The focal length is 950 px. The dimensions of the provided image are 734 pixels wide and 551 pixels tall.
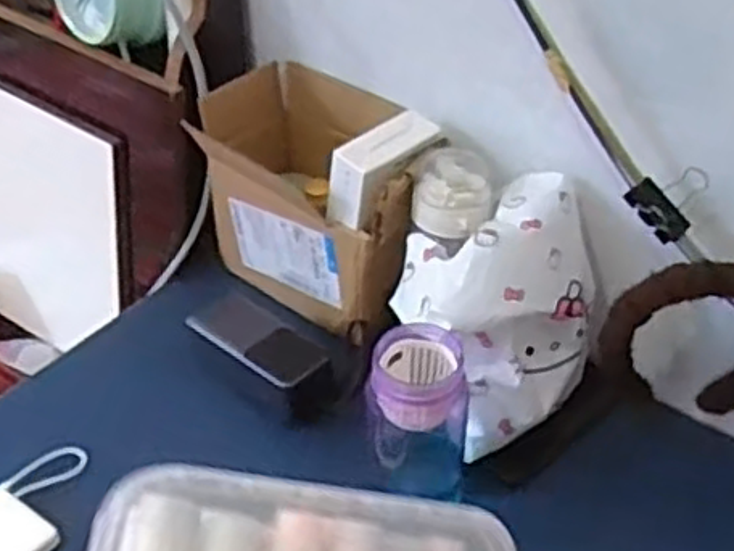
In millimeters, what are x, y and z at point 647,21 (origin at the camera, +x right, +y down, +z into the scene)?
(211, -192, 700)

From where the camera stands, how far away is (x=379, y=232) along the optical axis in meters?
0.807

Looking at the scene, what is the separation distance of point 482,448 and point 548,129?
27.3 centimetres

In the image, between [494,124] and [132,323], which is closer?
[494,124]

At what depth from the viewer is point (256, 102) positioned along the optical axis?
987mm

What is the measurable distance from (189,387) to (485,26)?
45.4 cm

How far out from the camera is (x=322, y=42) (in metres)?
0.947

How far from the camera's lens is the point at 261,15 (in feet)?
3.143

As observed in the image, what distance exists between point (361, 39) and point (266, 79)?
12.1 centimetres

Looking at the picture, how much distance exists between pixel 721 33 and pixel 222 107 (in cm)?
51.6

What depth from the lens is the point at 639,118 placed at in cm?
73.0

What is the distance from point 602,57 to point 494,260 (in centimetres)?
18.5

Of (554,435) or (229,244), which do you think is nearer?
(554,435)

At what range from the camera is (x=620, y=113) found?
2.427ft

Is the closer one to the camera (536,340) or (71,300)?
(536,340)

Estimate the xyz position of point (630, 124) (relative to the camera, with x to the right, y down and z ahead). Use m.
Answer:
(0.209, -0.121, 0.738)

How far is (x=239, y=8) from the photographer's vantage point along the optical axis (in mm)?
959

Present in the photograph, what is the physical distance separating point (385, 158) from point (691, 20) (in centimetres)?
27.0

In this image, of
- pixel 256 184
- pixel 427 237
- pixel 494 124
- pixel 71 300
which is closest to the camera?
pixel 427 237

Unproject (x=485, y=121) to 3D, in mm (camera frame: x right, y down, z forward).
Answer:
(106, -138, 845)

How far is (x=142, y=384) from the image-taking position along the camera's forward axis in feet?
3.137

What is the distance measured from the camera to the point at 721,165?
0.690 meters

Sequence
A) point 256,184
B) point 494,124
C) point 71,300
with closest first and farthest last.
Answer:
1. point 494,124
2. point 256,184
3. point 71,300
